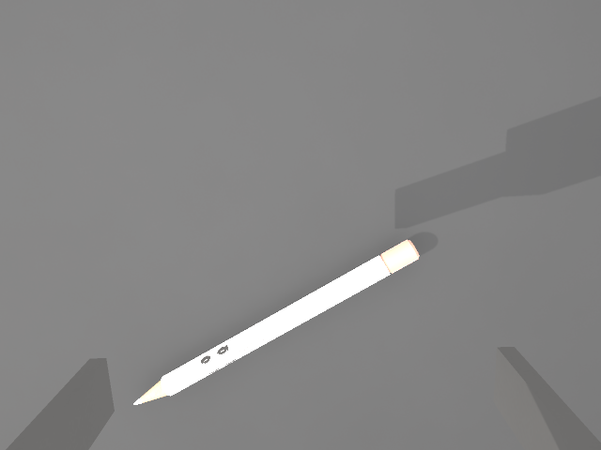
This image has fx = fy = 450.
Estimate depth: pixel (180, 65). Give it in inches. 7.0 in
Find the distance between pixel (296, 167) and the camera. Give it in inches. 7.4 in
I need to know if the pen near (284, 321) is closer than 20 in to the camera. yes
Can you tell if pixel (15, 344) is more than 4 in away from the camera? yes
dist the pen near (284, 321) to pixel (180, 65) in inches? 4.5 in
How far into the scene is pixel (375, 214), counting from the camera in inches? 7.6 in
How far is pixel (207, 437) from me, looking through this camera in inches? 8.5 in
